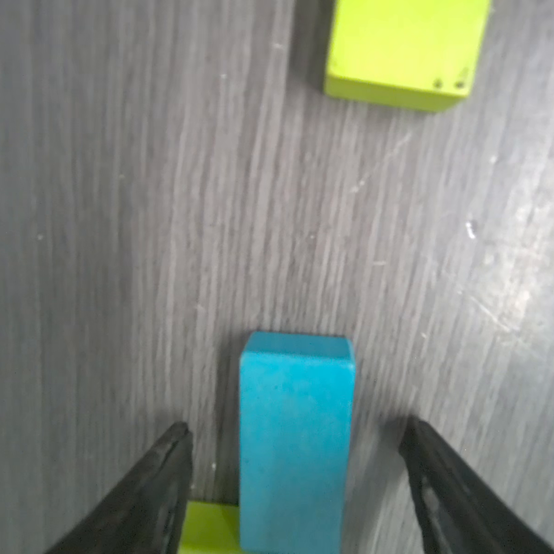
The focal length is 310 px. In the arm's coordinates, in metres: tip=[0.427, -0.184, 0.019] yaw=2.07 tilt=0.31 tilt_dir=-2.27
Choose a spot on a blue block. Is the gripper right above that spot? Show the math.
Blue block: pixel (296, 370)
Going straight down, the gripper lands at: (293, 442)
Error right in the image ≈ 0.002 m
Error up in the image ≈ 0.029 m
Image right, in the arm's axes = (cos(yaw), sin(yaw)) = (cos(2.07), sin(2.07)) = (-0.479, 0.878)
Image up, in the arm's axes = (-sin(yaw), cos(yaw)) = (-0.878, -0.479)
Move = error right × image right + error up × image up = 0.002 × (-0.479, 0.878) + 0.029 × (-0.878, -0.479) = (-0.026, -0.012) m
Target = tip + move = (0.427, -0.184) + (-0.026, -0.012) = (0.401, -0.196) m
Distance to move = √((-0.026)² + (-0.012)²) = 0.029 m
Lined up (within 0.02 m)? 0.029 ≥ 0.02, so no
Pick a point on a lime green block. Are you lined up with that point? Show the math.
Lime green block: pixel (404, 47)
Going straight down, the gripper lands at: (293, 442)
Error right in the image ≈ 0.024 m
Error up in the image ≈ 0.095 m
Image right, in the arm's axes = (cos(yaw), sin(yaw)) = (cos(2.07), sin(2.07)) = (-0.479, 0.878)
Image up, in the arm's axes = (-sin(yaw), cos(yaw)) = (-0.878, -0.479)
Move = error right × image right + error up × image up = 0.024 × (-0.479, 0.878) + 0.095 × (-0.878, -0.479) = (-0.095, -0.024) m
Target = tip + move = (0.427, -0.184) + (-0.095, -0.024) = (0.332, -0.208) m
Distance to move = √((-0.095)² + (-0.024)²) = 0.098 m
Lined up (within 0.02 m)? 0.098 ≥ 0.02, so no
